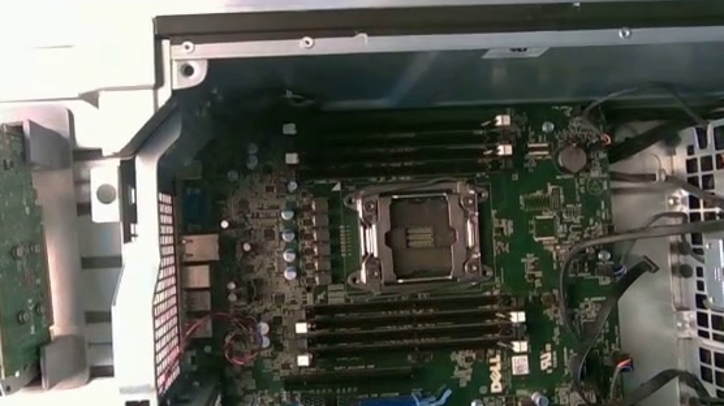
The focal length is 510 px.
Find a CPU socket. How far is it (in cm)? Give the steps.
Position in the image: (418, 229)
Opposite edges: (361, 238), (478, 234)
Size in pixels = √((478 − 361)² + (238 − 234)²) = 117 px
True size ≈ 8.3 cm
Depth = focal length × true size / size in pixels = 510 × 8.3 / 117 = 36.2 cm
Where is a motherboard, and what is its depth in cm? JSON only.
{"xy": [375, 253], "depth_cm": 35.4}
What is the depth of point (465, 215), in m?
0.36
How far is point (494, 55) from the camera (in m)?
0.26
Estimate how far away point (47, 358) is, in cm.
33.1
